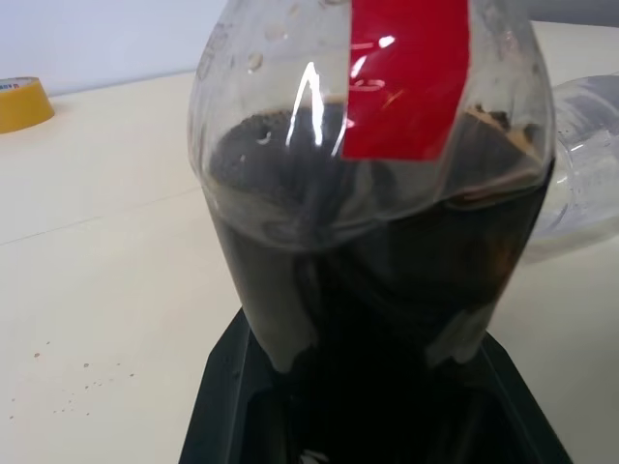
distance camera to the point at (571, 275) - 18 centimetres
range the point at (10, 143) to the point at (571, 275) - 50 centimetres
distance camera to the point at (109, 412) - 14 centimetres
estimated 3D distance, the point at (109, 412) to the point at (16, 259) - 14 centimetres
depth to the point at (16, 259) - 22 centimetres
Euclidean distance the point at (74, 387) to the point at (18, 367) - 3 centimetres
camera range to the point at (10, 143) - 40 centimetres
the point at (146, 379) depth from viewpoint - 15 centimetres
